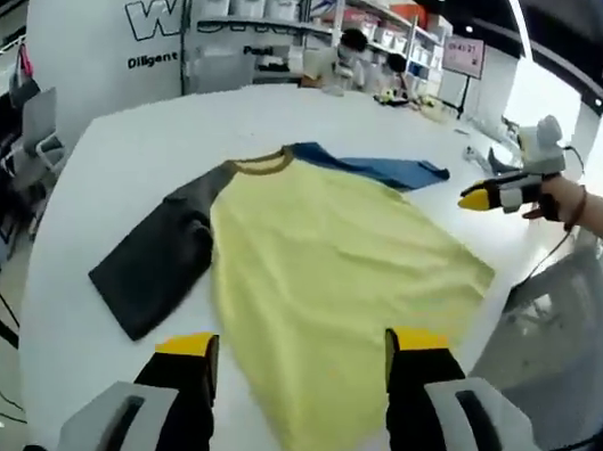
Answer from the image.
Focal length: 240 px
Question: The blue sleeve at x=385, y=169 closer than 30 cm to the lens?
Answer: no

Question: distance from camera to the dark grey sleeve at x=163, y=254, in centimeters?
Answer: 24.0 cm

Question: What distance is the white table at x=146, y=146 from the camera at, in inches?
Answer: 18.0 in

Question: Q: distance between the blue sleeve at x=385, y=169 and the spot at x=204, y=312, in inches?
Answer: 17.5 in

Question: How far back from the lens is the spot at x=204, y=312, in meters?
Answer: 0.210 m

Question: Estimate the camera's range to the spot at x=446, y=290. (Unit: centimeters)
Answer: 26.3 cm

